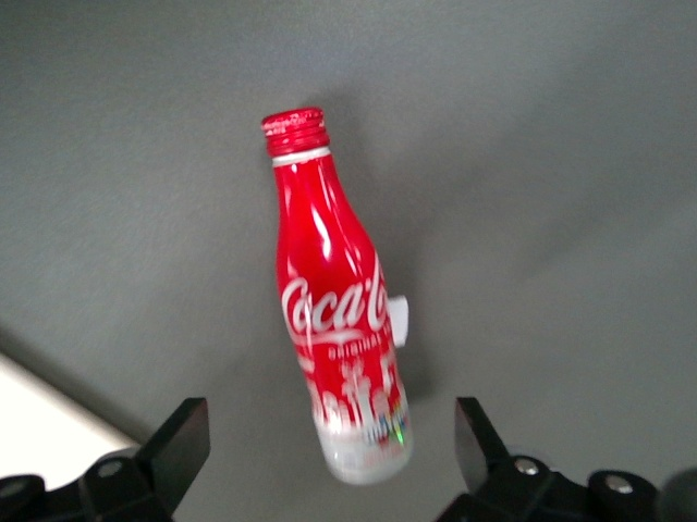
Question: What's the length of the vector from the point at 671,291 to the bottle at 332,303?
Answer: 7.8 in

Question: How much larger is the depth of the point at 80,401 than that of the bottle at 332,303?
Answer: 2.7 in

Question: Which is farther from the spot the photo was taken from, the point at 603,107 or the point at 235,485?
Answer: the point at 235,485

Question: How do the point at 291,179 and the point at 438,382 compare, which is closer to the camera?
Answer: the point at 291,179

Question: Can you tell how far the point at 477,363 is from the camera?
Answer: 9.6 in

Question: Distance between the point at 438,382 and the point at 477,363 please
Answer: 1.0 in

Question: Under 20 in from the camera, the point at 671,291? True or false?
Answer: true

